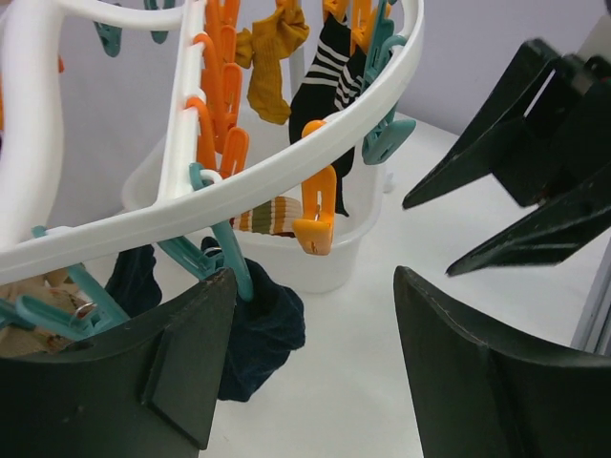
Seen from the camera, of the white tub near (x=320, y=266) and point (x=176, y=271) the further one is point (x=176, y=271).
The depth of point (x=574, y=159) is 20.5 cm.
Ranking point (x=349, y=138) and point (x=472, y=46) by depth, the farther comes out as point (x=472, y=46).
